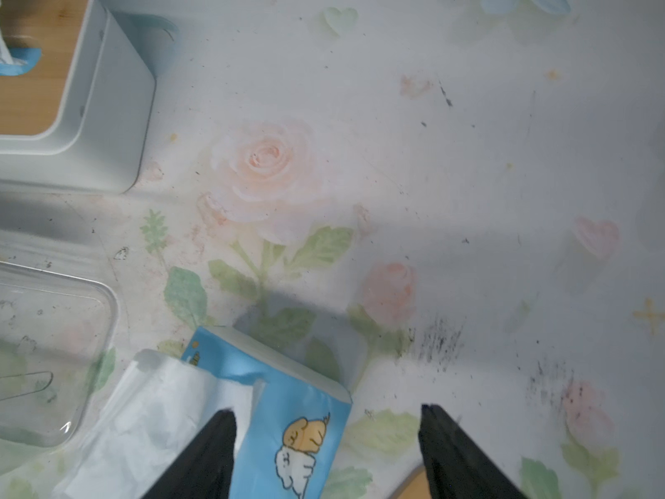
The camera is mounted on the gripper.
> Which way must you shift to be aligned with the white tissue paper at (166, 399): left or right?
Left.
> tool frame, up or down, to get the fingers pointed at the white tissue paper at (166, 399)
Down.
